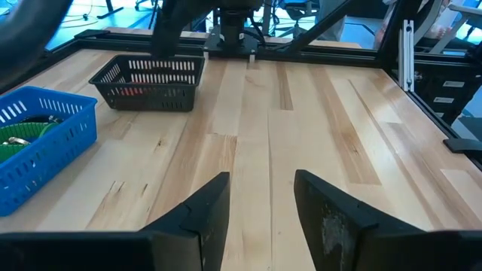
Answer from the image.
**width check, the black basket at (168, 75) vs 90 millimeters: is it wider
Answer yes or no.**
yes

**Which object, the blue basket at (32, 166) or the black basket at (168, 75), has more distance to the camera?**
the black basket

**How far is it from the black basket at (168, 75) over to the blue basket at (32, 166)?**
approximately 0.255 meters

